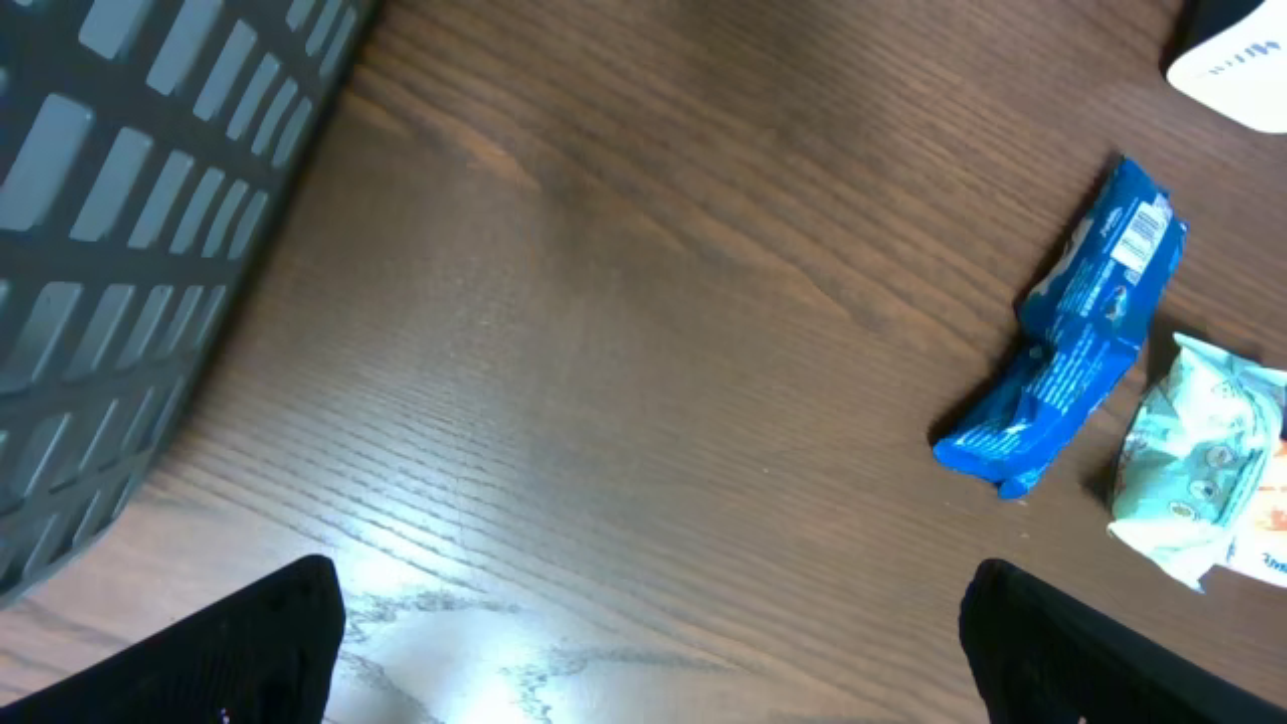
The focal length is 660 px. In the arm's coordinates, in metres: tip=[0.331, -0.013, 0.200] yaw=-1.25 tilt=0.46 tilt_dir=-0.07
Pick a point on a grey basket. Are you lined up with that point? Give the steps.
Grey basket: pixel (167, 93)
Spot straight below the gripper: (558, 423)
Gap right in the image ≈ -0.106 m
Gap up in the image ≈ 0.099 m
Image right, in the arm's axes = (cos(yaw), sin(yaw)) = (cos(-1.25), sin(-1.25)) = (0.315, -0.949)
Image up, in the arm's axes = (-sin(yaw), cos(yaw)) = (0.949, 0.315)
Move = gap right × image right + gap up × image up = -0.106 × (0.315, -0.949) + 0.099 × (0.949, 0.315) = (0.061, 0.132) m
Goal = tip + move = (0.331, -0.013) + (0.061, 0.132) = (0.392, 0.119) m
Distance to move = √(0.061² + 0.132²) = 0.145 m
Lined up (within 0.02 m)? 0.145 ≥ 0.02, so no
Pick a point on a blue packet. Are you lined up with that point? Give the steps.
Blue packet: pixel (1088, 308)
Spot straight below the gripper: (558, 423)
Gap right in the image ≈ 0.239 m
Gap up in the image ≈ 0.056 m
Image right, in the arm's axes = (cos(yaw), sin(yaw)) = (cos(-1.25), sin(-1.25)) = (0.315, -0.949)
Image up, in the arm's axes = (-sin(yaw), cos(yaw)) = (0.949, 0.315)
Move = gap right × image right + gap up × image up = 0.239 × (0.315, -0.949) + 0.056 × (0.949, 0.315) = (0.128, -0.209) m
Goal = tip + move = (0.331, -0.013) + (0.128, -0.209) = (0.459, -0.222) m
Distance to move = √(0.128² + (-0.209)²) = 0.245 m
Lined up (within 0.02 m)? 0.245 ≥ 0.02, so no
